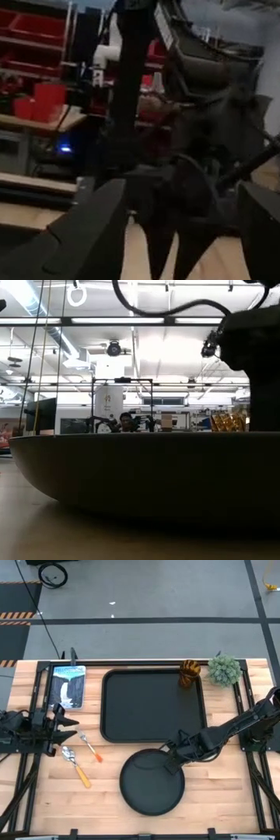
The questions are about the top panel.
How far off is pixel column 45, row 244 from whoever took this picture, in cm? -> Approximately 6.8 cm.
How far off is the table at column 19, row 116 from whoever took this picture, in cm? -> Approximately 245.9 cm.
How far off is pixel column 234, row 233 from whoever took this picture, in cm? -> Approximately 79.5 cm.
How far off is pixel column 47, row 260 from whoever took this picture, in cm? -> Approximately 6.4 cm.
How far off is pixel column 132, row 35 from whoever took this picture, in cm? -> Approximately 69.7 cm.
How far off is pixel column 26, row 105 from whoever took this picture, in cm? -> Approximately 243.3 cm.
